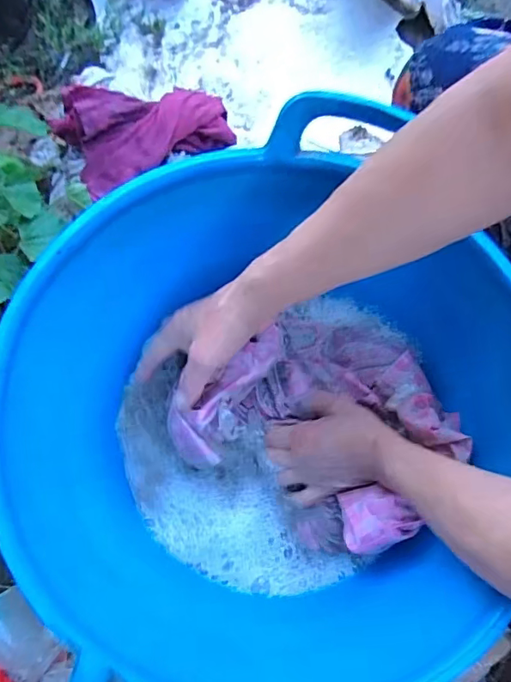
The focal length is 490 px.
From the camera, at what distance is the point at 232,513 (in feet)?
1.439

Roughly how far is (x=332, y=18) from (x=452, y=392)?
0.534m

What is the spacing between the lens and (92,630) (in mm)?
298

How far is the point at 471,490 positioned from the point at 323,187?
261 mm

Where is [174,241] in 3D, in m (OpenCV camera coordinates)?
(-0.067, -0.080, 0.437)

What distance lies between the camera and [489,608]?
298 millimetres

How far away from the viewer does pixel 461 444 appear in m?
0.395

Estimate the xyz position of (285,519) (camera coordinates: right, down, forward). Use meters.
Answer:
(0.029, 0.168, 0.440)

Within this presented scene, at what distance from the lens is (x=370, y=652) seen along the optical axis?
330mm

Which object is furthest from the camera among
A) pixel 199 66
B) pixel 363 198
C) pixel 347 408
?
pixel 199 66

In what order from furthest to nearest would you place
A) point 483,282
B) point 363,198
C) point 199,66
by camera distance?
point 199,66, point 483,282, point 363,198

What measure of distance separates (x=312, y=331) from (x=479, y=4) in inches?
23.97

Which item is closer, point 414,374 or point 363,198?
point 363,198

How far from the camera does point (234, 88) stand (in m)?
0.658

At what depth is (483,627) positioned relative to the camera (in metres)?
0.290

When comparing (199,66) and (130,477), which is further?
(199,66)

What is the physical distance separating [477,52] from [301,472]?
37.0cm

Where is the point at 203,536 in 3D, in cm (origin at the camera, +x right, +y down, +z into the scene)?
(-4.6, 18.1, 43.2)

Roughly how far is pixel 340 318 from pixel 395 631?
284 mm

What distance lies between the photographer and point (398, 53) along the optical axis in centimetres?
66.9

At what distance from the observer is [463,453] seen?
393 millimetres

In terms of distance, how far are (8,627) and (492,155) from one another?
0.502 metres
